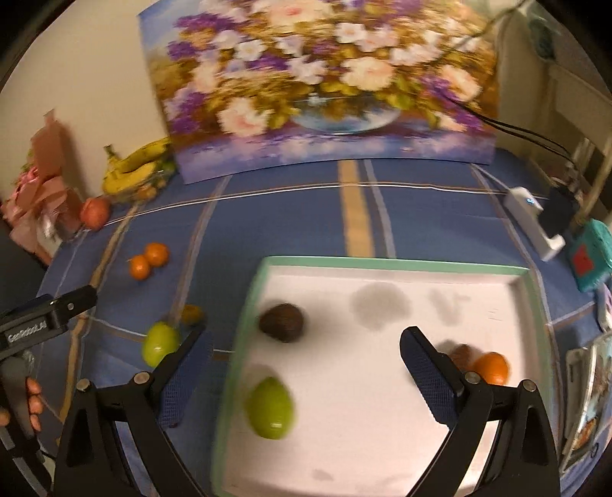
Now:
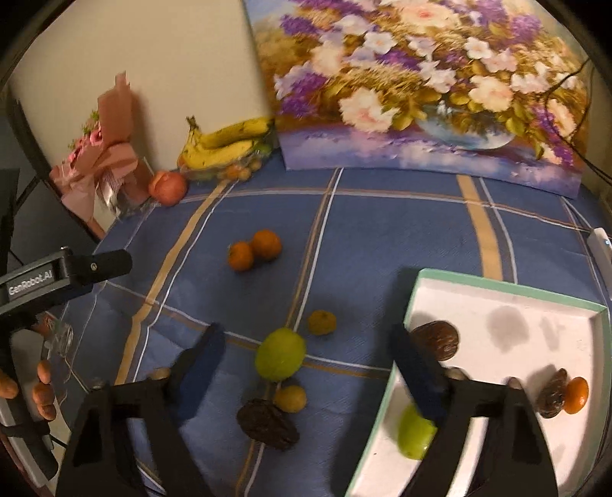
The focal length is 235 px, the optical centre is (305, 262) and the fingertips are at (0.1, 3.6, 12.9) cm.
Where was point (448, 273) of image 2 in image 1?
[298, 258]
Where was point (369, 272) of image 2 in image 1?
[238, 266]
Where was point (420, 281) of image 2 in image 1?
[265, 269]
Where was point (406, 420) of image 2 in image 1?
[253, 401]
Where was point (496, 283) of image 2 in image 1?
[361, 260]
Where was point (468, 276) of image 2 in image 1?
[324, 258]
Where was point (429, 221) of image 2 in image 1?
[296, 211]
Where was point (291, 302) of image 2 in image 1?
[172, 301]
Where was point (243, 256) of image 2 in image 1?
[141, 267]
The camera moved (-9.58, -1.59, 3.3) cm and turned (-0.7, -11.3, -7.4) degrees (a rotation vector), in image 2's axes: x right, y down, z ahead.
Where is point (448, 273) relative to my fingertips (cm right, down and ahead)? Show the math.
In image 1: (298, 258)
Lens distortion: too large to triangulate
Depth by eye ≈ 18.4 cm
Right of the camera ≈ 12.9 cm
Down from the camera ≈ 1.1 cm
Offset = (right, down, depth) − fingertips = (12.9, 1.1, 18.4) − (0.1, 3.6, 12.9) = (12.8, -2.5, 5.5) cm
Would closing now pinch that exact spot? no
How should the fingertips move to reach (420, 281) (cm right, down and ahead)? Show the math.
In image 1: (265, 269)
Lens distortion: too large to triangulate
Depth by eye ≈ 20.0 cm
Right of the camera ≈ 10.8 cm
Down from the camera ≈ 1.8 cm
Offset = (right, down, depth) − fingertips = (10.8, 1.8, 20.0) − (0.1, 3.6, 12.9) = (10.7, -1.8, 7.1) cm
Would closing now pinch that exact spot? no
